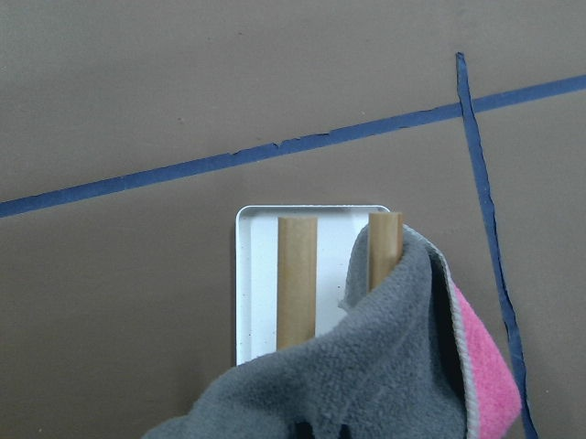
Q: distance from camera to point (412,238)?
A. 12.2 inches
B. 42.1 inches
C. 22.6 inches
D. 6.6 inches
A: D.
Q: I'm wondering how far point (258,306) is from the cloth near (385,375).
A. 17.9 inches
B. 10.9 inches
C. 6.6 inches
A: C.
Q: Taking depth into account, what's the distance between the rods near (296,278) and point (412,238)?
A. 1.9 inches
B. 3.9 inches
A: A.
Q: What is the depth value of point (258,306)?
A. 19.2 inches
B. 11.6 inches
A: B.
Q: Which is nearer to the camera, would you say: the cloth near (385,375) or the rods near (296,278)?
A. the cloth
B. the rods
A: A.
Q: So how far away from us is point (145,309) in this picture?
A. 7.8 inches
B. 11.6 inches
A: B.
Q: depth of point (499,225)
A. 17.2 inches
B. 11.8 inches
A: B.
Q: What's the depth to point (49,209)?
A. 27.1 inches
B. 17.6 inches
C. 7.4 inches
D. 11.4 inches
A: D.
